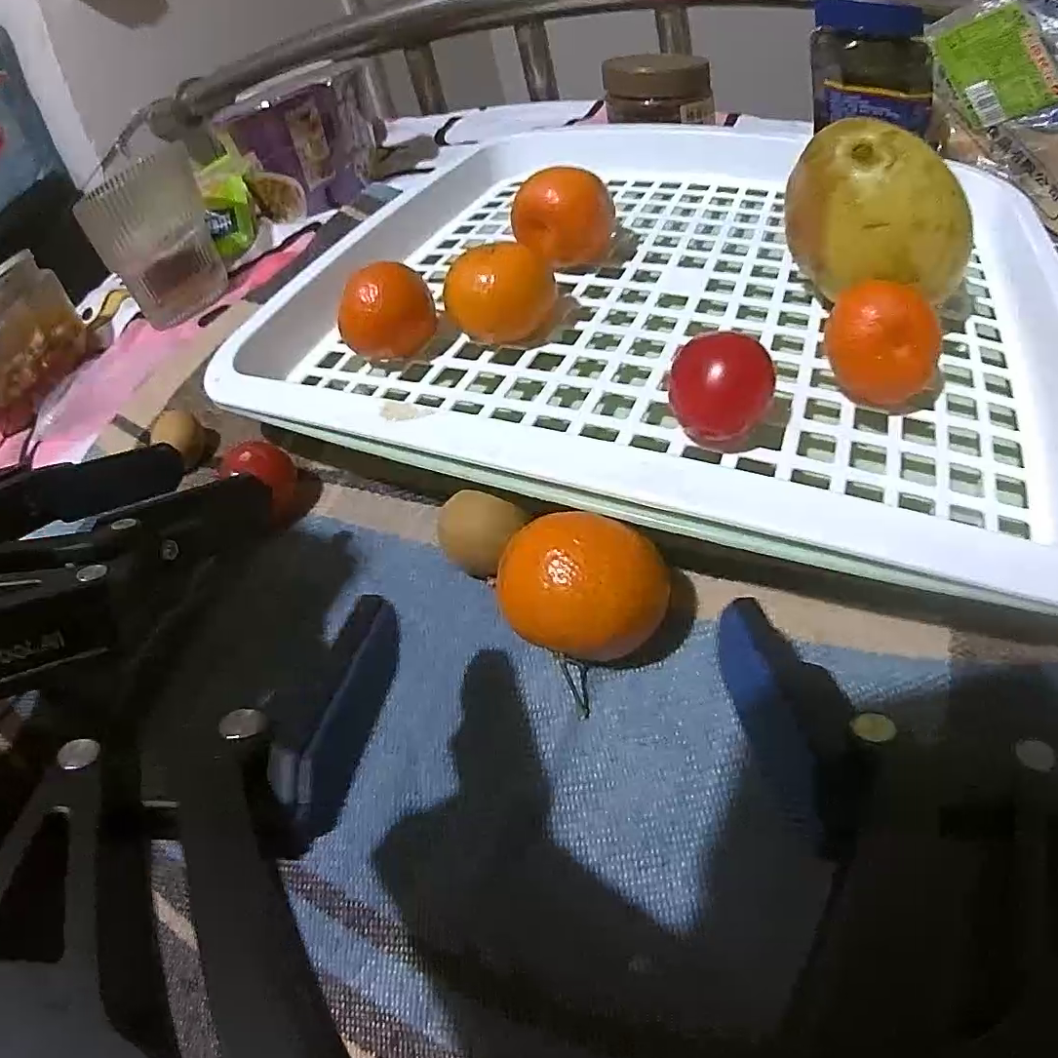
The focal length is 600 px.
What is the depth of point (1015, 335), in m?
0.175
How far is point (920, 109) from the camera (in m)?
0.235
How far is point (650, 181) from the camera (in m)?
0.305
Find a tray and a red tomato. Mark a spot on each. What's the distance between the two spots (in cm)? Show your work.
Tray: pixel (1008, 492), depth ~ 13.5 cm
Red tomato: pixel (722, 374), depth ~ 15.1 cm
Difference across the image ~ 9.2 cm
Depth difference = 15.1 - 13.5 = 1.6 cm
Straight-line distance = sqrt(difference across the image**2 + depth difference**2) = sqrt(9.2**2 + 1.6**2) = 9.3 cm
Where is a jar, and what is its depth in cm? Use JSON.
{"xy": [646, 88], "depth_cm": 31.8}
